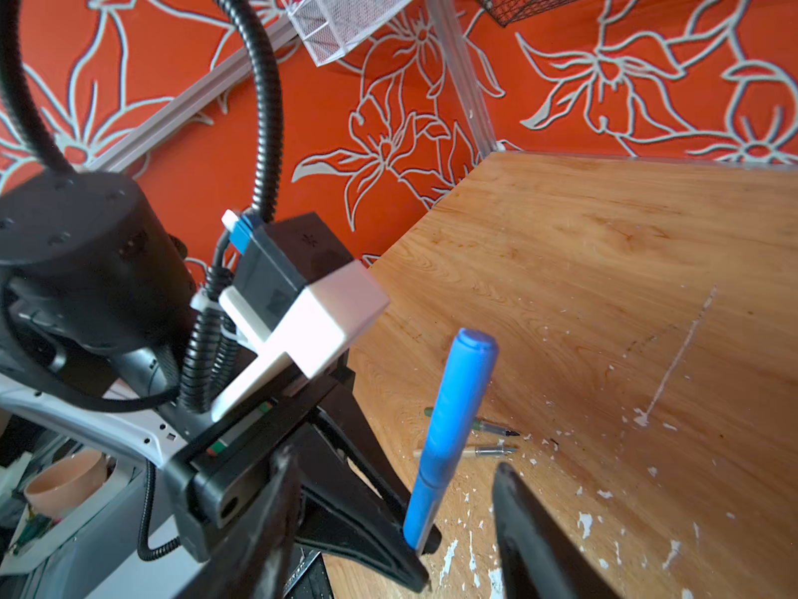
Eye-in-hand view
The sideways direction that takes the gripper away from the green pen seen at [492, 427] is left.
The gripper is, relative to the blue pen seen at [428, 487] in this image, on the left.
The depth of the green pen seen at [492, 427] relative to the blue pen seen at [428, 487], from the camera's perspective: farther.
